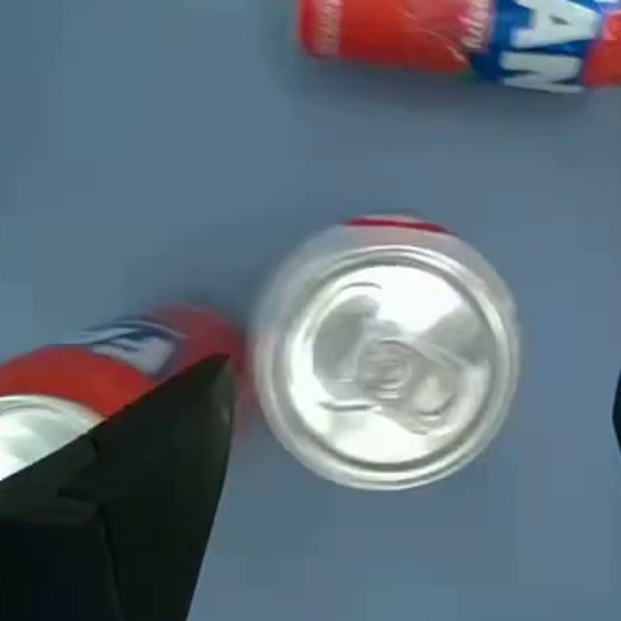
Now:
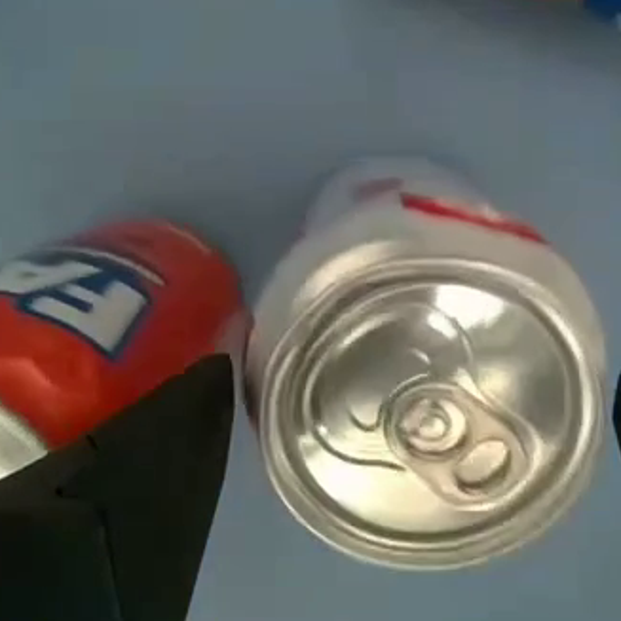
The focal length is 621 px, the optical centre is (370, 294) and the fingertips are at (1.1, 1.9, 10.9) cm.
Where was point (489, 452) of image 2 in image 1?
[437, 386]
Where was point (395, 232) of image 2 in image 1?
[340, 240]
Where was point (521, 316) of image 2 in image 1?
[442, 285]
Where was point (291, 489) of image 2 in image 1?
[297, 440]
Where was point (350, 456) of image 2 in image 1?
[334, 406]
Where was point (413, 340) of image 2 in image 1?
[368, 316]
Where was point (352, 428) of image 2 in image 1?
[332, 383]
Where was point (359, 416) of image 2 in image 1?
[336, 374]
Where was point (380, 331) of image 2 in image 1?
[340, 309]
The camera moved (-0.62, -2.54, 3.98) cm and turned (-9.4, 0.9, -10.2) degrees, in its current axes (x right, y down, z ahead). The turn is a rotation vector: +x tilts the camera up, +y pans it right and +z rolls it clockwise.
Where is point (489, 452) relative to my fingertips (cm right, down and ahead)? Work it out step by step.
Same point in image 1: (437, 386)
Lens distortion: small
With the camera's turn undone = (437, 386) rotated by (9.4, -0.9, 10.2) degrees = (418, 293)
Disparity in y = 293 - 452 = -159 px
Pixels from centre = 293 - 294 = -1 px
Depth = (focal length · move down - pixels from centre · move ahead) / disparity = (621 · (-2.54) - (-1) · 3.98) / (-159) = (-1577.34 - (-3.98)) / (-159) = -1573.36 / (-159) = 9.9 cm
Right of the camera = (x - centre x) · depth / focal length = (489 - 370) · 9.9 / 621 = 1.9 cm
Down from the camera = (y - centre y) · depth / focal length = (452 - 294) · 9.9 / 621 = 2.5 cm
From the fingertips = (right, down, depth) - fingertips = (1.9, 2.5, 9.9) - (1.1, 1.9, 10.9) = (0.8, 0.6, -1.0) cm
Between the fingers? yes
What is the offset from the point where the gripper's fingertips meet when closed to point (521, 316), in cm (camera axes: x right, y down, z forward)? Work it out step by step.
Same point in image 1: (442, 285)
Lens distortion: small
With the camera's turn undone = (442, 285) rotated by (9.4, -0.9, 10.2) degrees = (443, 195)
Disparity in y = 195 - 316 = -121 px
Pixels from centre = 195 - 294 = -99 px
Depth = (focal length · move down - pixels from centre · move ahead) / disparity = (621 · (-2.54) - (-99) · 3.98) / (-121) = (-1577.34 - (-394.02)) / (-121) = -1183.32 / (-121) = 9.8 cm
Right of the camera = (x - centre x) · depth / focal length = (521 - 370) · 9.8 / 621 = 2.4 cm
Down from the camera = (y - centre y) · depth / focal length = (316 - 294) · 9.8 / 621 = 0.3 cm
From the fingertips = (right, down, depth) - fingertips = (2.4, 0.3, 9.8) - (1.1, 1.9, 10.9) = (1.3, -1.6, -1.1) cm
Between the fingers? maybe
